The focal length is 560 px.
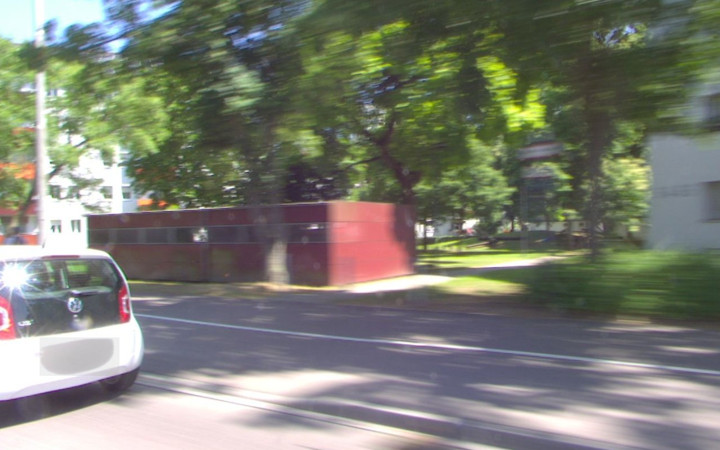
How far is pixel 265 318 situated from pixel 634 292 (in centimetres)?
579

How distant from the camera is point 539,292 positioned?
29.6 ft

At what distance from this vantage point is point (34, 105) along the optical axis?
18.8m

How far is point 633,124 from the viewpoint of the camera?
1176 centimetres

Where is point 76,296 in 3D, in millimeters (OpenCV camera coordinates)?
(-2337, 572, 4572)

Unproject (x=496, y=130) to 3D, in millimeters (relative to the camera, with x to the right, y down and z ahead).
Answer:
(5634, -3740, 23034)

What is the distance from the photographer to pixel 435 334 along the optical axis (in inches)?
302

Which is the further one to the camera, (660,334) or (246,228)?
(246,228)

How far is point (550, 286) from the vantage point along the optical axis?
8.92m

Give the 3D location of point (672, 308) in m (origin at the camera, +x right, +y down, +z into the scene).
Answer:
(4.50, 1.16, 7.95)

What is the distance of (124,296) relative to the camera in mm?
4945

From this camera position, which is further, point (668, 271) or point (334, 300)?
point (334, 300)

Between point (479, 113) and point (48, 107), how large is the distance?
692 inches

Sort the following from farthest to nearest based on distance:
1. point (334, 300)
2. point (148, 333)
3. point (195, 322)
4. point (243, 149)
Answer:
point (243, 149)
point (334, 300)
point (195, 322)
point (148, 333)

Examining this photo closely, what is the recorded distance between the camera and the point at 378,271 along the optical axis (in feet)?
55.7

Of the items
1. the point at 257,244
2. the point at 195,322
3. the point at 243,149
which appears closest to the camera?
the point at 195,322

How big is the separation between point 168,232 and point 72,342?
14497 mm

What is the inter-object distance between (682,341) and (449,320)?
3.20 metres

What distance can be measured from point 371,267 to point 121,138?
11598mm

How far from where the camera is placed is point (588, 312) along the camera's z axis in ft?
27.9

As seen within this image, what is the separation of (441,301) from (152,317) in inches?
276

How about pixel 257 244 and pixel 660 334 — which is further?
pixel 257 244

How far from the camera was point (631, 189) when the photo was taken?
32656 mm
